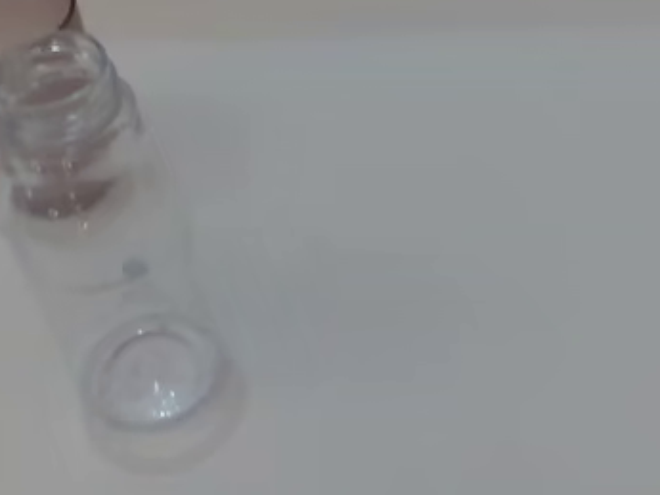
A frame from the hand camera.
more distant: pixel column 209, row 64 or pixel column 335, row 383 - pixel column 209, row 64
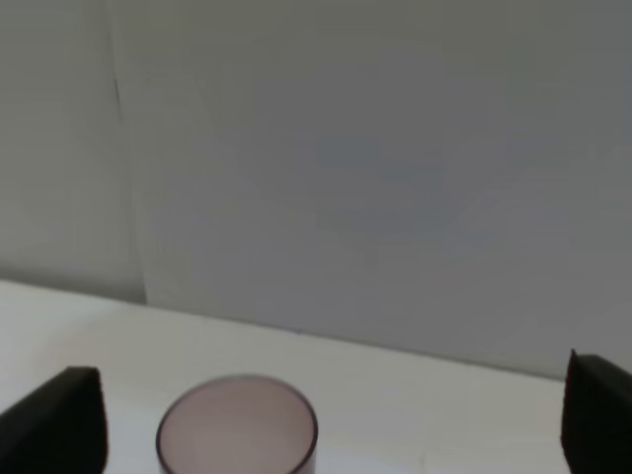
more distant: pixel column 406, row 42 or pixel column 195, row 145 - pixel column 195, row 145
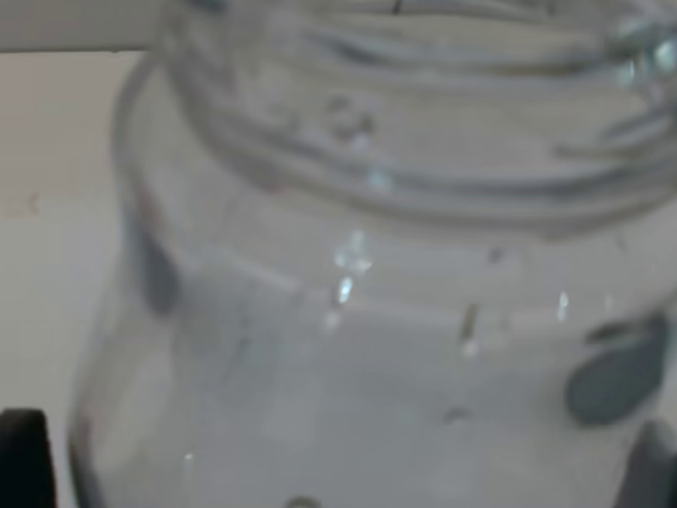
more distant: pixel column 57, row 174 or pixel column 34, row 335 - pixel column 57, row 174
